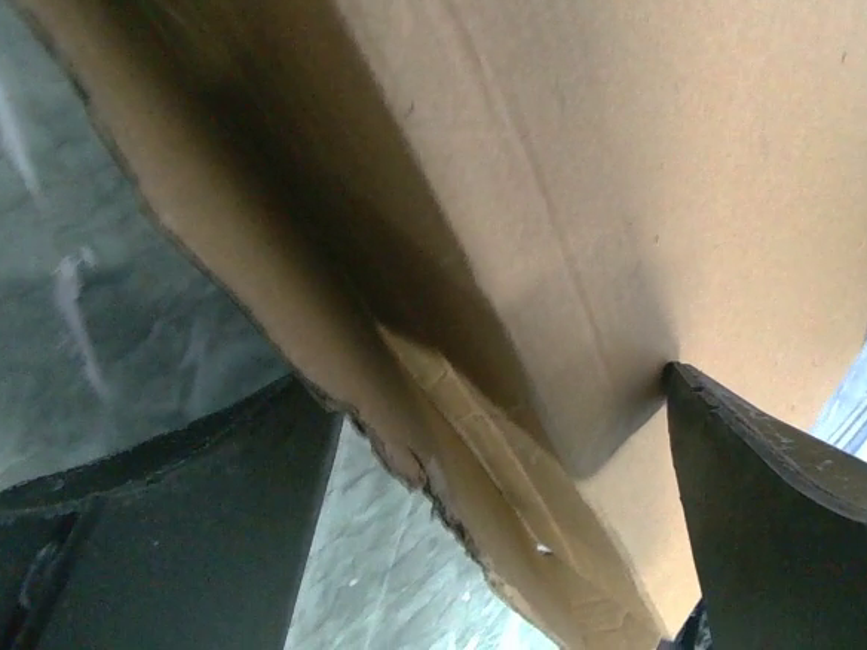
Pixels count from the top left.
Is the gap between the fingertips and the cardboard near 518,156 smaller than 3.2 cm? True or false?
False.
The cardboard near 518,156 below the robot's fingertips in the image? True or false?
False.
